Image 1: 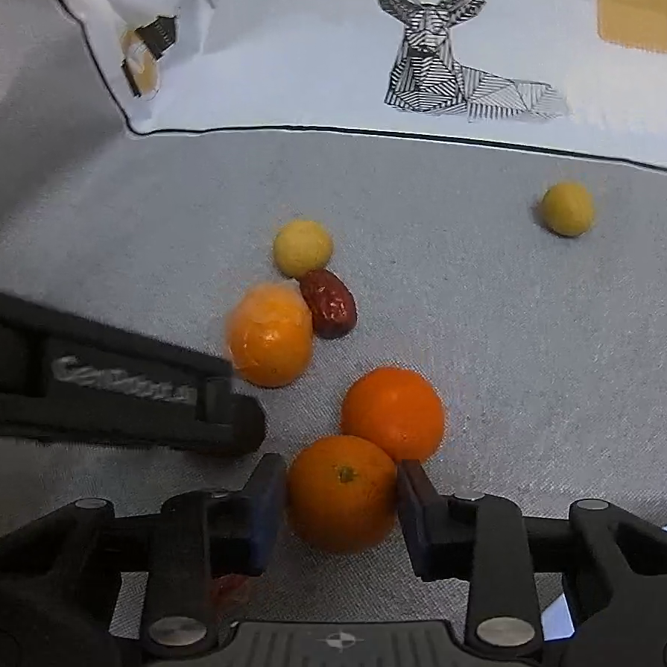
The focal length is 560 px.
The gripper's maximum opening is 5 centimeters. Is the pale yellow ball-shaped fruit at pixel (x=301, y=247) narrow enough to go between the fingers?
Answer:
Yes.
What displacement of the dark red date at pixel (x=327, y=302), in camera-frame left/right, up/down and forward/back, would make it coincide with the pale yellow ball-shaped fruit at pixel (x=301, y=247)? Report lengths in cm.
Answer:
Left by 1.2 centimeters, up by 2.6 centimeters, forward by 1.5 centimeters.
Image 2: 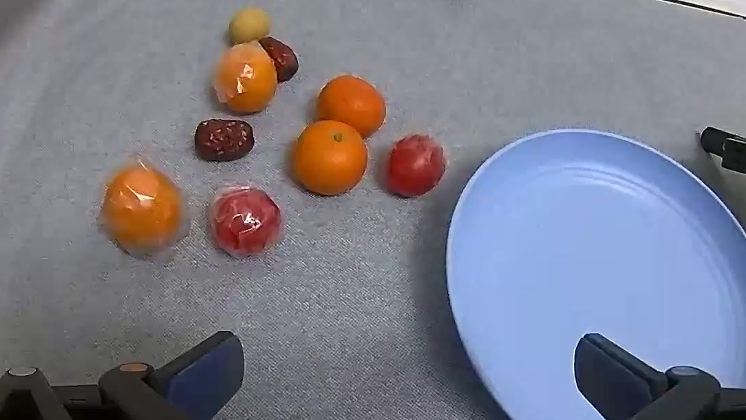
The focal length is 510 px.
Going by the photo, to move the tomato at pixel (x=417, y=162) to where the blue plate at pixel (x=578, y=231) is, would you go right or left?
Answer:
Right.
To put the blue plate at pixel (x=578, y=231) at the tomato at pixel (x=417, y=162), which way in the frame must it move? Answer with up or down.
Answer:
Up.
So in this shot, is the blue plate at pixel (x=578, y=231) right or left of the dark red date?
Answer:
Right.
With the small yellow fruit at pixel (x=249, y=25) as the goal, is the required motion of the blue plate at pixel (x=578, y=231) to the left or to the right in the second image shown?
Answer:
Left.
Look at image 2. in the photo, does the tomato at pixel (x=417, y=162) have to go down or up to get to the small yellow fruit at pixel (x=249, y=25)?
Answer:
Up.
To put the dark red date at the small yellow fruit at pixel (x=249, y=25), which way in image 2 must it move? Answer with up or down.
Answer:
Up.
